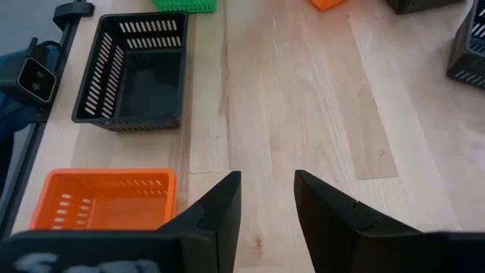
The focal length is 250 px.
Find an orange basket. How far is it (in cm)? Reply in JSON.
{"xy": [93, 199], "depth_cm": 25.6}
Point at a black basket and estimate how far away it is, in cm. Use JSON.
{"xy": [130, 95], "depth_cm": 32.0}
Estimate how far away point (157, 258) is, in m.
0.04
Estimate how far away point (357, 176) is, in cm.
27.0
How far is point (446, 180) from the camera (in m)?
0.27
